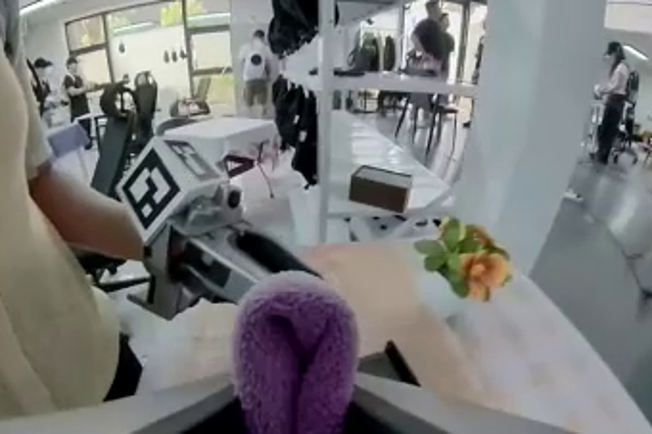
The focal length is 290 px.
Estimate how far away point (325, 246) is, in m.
0.54
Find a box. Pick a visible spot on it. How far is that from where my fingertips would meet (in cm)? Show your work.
Where the fingertips would meet: at (279, 366), depth ≈ 10.7 cm
Box: at (378, 189), depth ≈ 97.5 cm
Ahead = object depth - fingertip depth = 97.5 - 10.7 = 86.8 cm
Right of the fingertips ≈ 28.9 cm
Down from the fingertips ≈ -19.2 cm
Total distance = sqrt(ahead^2 + right^2 + down^2) = sqrt(86.8^2 + 28.9^2 + (-19.2)^2) = 93.5 cm
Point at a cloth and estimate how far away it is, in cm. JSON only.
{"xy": [298, 338], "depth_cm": 8.0}
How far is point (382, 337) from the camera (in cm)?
35.4
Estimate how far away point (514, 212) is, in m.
0.69
